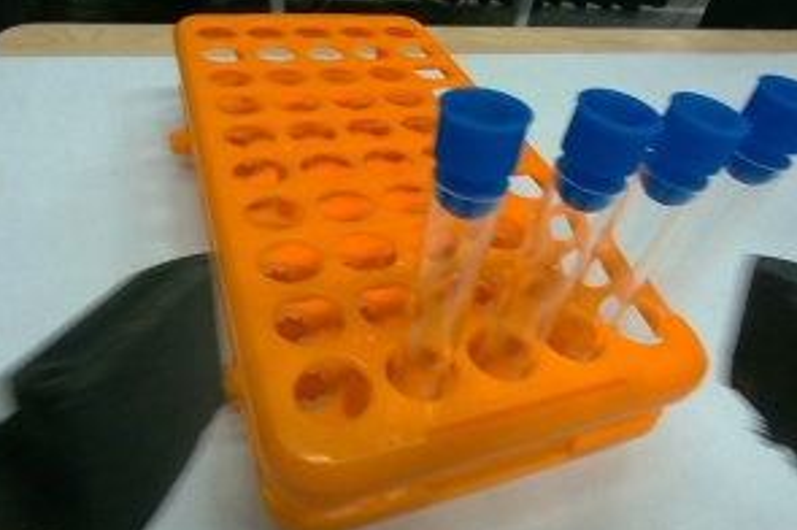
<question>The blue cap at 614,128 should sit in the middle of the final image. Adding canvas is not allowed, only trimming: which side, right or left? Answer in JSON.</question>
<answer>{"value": "left"}</answer>
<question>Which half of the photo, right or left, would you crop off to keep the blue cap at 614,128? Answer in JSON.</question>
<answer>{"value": "left"}</answer>
